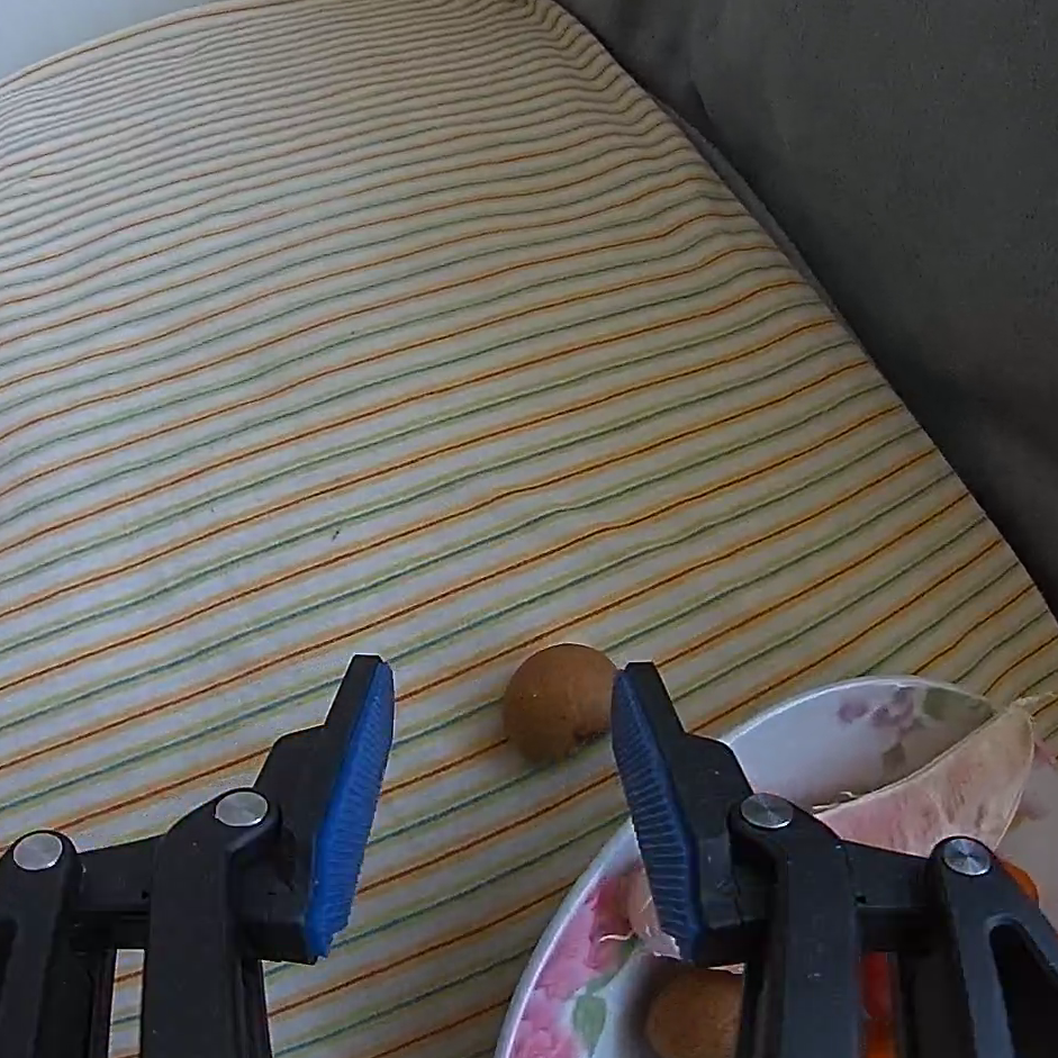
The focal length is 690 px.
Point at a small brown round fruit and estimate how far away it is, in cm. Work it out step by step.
Pixel: (555, 704)
Edge pixels: (550, 761), (564, 645)
Size in pixels = sqrt((564 - 550)^2 + (761 - 645)^2) = 117 px
Physical size ≈ 2.5 cm
Distance = focal length * physical size / size in pixels = 690 * 2.5 / 117 = 14.7 cm
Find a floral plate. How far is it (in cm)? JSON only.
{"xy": [580, 983], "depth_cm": 10.8}
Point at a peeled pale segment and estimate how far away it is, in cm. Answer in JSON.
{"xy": [974, 785], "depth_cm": 12.2}
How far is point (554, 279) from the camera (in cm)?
21.4
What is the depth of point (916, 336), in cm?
19.9
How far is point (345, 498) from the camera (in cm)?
17.3
